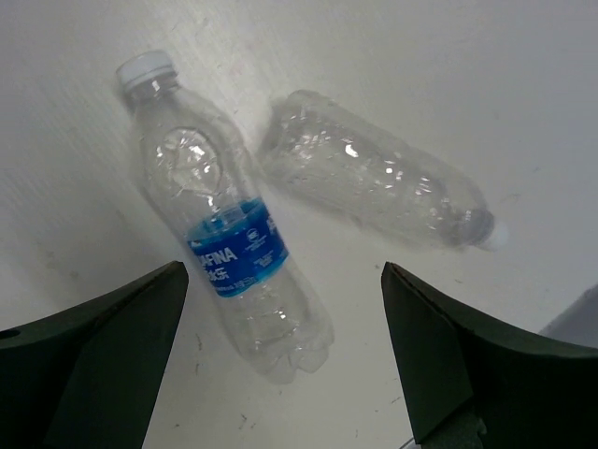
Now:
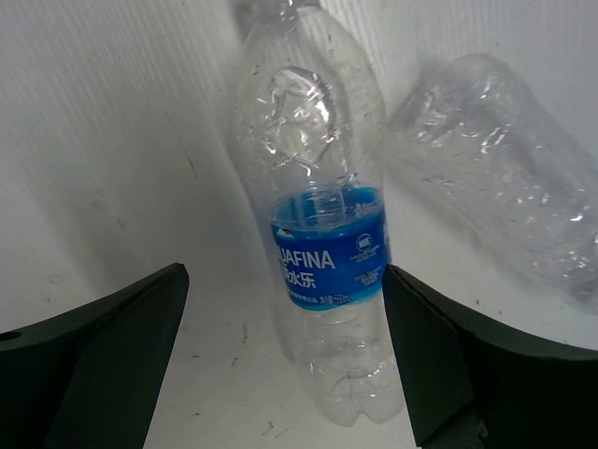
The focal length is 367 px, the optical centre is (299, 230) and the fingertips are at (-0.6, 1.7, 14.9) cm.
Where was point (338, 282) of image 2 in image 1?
[243, 269]
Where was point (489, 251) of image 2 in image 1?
[370, 226]
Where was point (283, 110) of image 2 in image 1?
[179, 159]
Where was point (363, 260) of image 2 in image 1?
[256, 248]
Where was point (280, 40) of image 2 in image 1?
[164, 112]
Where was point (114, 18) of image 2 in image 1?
[35, 123]
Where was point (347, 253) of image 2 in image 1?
[242, 246]
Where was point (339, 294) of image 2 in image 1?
[246, 277]
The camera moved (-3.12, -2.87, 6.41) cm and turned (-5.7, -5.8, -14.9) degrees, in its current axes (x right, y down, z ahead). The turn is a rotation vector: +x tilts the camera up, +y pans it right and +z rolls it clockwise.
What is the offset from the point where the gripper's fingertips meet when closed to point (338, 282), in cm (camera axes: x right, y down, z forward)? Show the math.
Same point in image 1: (243, 269)
Lens distortion: small
With the camera's turn undone = (243, 269) rotated by (5.7, 5.8, 14.9) degrees = (277, 222)
Disparity in x = 277 - 338 = -61 px
Pixels from centre = 277 - 299 = -22 px
Depth = (focal length · move right - pixels from centre · move ahead) / disparity = (367 · (-3.12) - (-22) · 6.41) / (-61) = (-1145.04 - (-141.02)) / (-61) = -1004.02 / (-61) = 16.5 cm
Right of the camera = (x - centre x) · depth / focal length = (338 - 299) · 16.5 / 367 = 1.8 cm
Down from the camera = (y - centre y) · depth / focal length = (282 - 230) · 16.5 / 367 = 2.3 cm
From the fingertips = (right, down, depth) - fingertips = (1.8, 2.3, 16.5) - (-0.6, 1.7, 14.9) = (2.4, 0.6, 1.6) cm
Is that point where the fingertips would close? maybe
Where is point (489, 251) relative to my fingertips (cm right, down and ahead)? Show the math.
Same point in image 1: (370, 226)
Lens distortion: small
With the camera's turn undone = (370, 226) rotated by (5.7, 5.8, 14.9) degrees = (413, 213)
Disparity in x = 413 - 489 = -76 px
Pixels from centre = 413 - 299 = 114 px
Depth = (focal length · move right - pixels from centre · move ahead) / disparity = (367 · (-3.12) - 114 · 6.41) / (-76) = (-1145.04 - 730.74) / (-76) = -1875.78 / (-76) = 24.7 cm
Right of the camera = (x - centre x) · depth / focal length = (489 - 299) · 24.7 / 367 = 12.8 cm
Down from the camera = (y - centre y) · depth / focal length = (251 - 230) · 24.7 / 367 = 1.4 cm
From the fingertips = (right, down, depth) - fingertips = (12.8, 1.4, 24.7) - (-0.6, 1.7, 14.9) = (13.4, -0.3, 9.8) cm
Is that point where the fingertips would close? no
